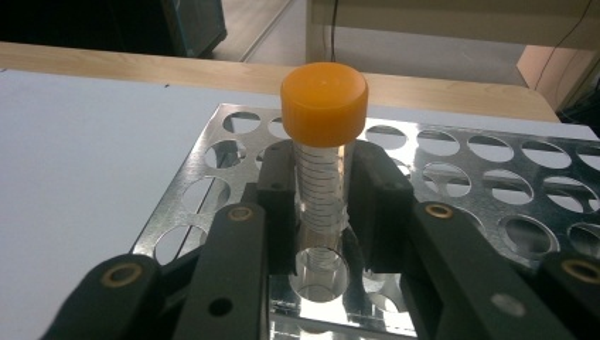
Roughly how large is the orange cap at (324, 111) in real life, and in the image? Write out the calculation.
Real size ≈ 1.9 cm
Opposite edges: (324, 63), (324, 146)
Apparent size = 146 - 63 = 83 px
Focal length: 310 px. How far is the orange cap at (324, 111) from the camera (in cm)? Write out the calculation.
Depth = focal length · real size / apparent size = 310 · 1.9 / 83 = 7.1 cm
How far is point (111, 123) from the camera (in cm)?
27.5
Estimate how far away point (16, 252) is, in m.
0.185
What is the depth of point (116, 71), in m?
0.384
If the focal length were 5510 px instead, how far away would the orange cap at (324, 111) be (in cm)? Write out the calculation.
Depth = focal length · real size / apparent size = 5510 · 1.9 / 83 = 126.1 cm
